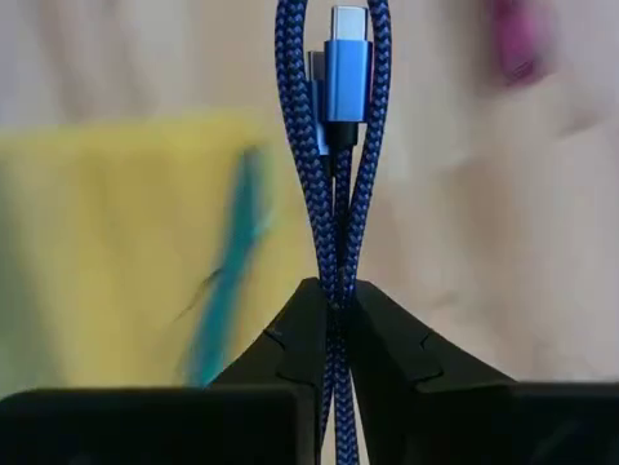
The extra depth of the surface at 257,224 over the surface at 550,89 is 0.051 m.
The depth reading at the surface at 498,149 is 0.220 m.
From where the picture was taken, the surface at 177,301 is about 0.290 m away.
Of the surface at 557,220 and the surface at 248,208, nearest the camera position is the surface at 557,220.
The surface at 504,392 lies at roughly 0.040 m from the camera.
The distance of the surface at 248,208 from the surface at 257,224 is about 0.011 m.
